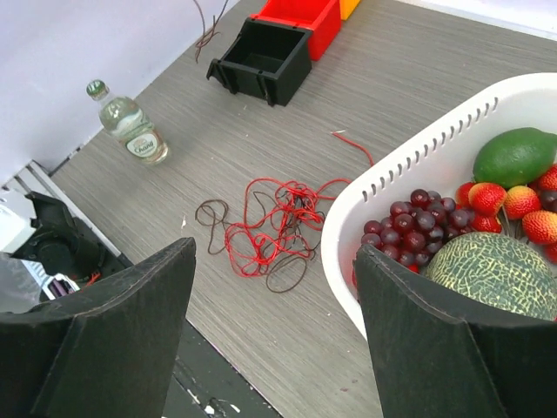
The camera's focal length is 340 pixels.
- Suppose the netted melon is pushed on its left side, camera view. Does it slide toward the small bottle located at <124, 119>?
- No.
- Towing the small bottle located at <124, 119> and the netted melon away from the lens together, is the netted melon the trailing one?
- Yes.
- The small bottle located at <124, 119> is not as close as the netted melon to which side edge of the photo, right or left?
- Right.
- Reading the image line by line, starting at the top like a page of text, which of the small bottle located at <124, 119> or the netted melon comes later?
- The netted melon.
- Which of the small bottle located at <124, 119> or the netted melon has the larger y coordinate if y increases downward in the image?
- The netted melon.
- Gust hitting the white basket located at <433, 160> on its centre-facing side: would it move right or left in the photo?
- Right.
